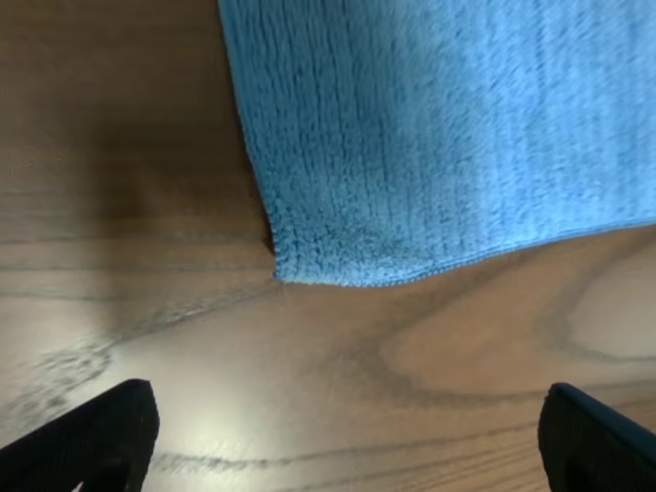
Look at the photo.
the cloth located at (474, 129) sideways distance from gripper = 5 centimetres to the right.
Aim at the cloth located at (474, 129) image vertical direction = Up.
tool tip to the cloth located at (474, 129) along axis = 11 centimetres.
